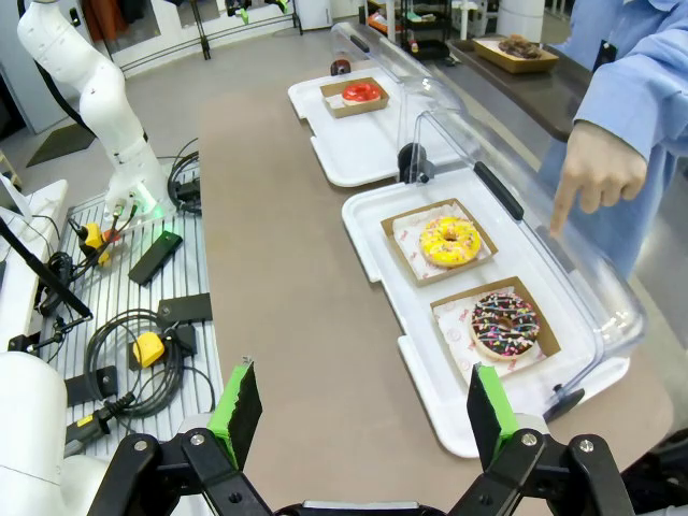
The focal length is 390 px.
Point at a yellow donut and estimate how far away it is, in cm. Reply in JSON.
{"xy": [449, 241], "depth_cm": 60.4}
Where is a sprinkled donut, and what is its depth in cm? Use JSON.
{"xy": [505, 327], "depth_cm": 47.9}
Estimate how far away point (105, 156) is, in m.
2.549
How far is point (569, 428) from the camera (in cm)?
42.0
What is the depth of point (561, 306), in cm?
52.5
